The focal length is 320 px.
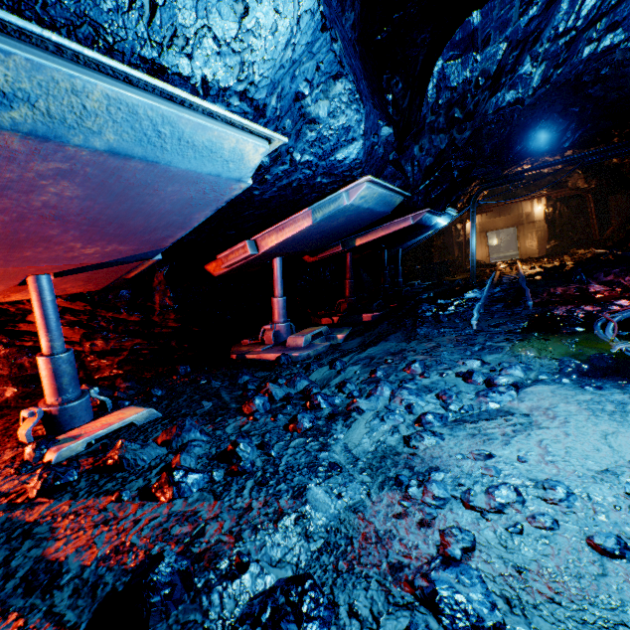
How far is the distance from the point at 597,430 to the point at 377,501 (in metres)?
1.45

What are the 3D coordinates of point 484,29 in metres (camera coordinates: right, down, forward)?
(2.13, -3.59, 3.99)

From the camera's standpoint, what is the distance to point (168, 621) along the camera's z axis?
116 cm

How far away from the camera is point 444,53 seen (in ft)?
14.0

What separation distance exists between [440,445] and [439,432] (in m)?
0.18

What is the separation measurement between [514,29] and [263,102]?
387 centimetres

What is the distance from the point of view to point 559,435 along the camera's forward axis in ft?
6.45

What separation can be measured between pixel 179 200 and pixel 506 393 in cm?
303

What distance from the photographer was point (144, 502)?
5.92 ft

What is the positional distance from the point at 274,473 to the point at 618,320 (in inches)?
199

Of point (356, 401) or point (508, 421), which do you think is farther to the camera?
point (356, 401)

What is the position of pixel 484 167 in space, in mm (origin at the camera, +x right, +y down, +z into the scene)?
(5210, -4529, 9747)

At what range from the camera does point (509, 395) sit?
2.67 metres

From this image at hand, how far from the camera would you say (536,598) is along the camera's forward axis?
1.08 metres

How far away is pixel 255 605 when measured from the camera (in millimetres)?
1208

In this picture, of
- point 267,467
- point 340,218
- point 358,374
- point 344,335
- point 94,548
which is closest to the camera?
point 94,548

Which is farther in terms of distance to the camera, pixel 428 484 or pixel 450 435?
pixel 450 435

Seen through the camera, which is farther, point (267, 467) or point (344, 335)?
point (344, 335)

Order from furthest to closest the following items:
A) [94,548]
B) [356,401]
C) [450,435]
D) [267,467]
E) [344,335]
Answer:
1. [344,335]
2. [356,401]
3. [450,435]
4. [267,467]
5. [94,548]

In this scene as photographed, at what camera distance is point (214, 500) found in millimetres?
1767

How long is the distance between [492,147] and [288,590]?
10890 mm

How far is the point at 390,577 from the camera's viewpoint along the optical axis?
1248mm

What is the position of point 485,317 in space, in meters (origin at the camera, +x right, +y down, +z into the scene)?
(3.11, 0.05, 5.79)
